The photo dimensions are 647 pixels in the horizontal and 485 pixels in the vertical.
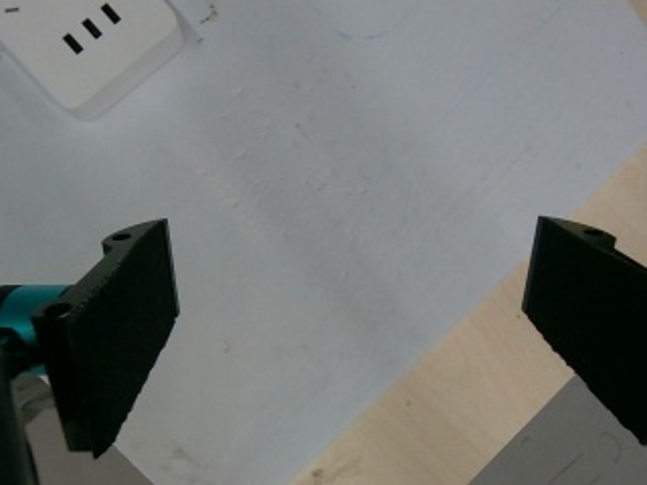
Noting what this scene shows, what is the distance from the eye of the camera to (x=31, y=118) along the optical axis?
0.272 m

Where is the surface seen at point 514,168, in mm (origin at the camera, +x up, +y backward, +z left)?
(56, -340, -145)

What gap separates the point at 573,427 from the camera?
1.201m

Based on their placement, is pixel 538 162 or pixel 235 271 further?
pixel 538 162

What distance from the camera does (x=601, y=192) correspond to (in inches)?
14.76

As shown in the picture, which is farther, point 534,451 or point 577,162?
point 534,451

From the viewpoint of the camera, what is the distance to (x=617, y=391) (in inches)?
3.12

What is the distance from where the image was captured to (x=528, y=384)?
36.5cm

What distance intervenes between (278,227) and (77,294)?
0.783 ft

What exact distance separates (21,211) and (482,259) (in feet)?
1.057

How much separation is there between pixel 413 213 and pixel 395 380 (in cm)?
12.5

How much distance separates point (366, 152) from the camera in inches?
12.44

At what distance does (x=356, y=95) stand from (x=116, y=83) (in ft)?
0.519

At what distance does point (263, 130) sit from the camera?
30.1 centimetres

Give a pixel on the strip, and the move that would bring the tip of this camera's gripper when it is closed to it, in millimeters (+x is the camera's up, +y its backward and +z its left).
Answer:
(77,47), offset (120, -136, 148)

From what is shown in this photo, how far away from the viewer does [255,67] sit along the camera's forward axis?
298 millimetres

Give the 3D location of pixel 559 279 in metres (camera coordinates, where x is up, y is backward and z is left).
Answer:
(-0.008, -0.093, -0.049)
